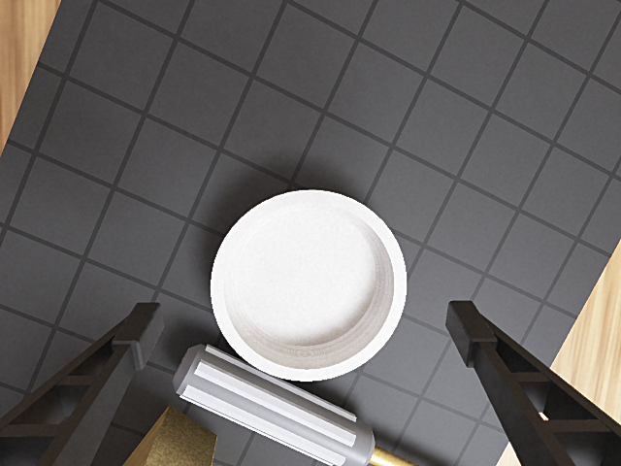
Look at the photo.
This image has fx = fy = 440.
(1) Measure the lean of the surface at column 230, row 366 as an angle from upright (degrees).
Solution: 23
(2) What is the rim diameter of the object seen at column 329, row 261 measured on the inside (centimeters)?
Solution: 5.7
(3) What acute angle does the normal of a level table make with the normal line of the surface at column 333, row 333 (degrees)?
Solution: 1
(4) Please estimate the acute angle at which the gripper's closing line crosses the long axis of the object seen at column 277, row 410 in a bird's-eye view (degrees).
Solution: 29
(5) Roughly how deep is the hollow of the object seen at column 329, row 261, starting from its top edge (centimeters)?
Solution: 1.2
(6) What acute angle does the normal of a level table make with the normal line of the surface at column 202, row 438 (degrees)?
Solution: 90
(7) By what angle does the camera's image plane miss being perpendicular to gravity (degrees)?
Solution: 10
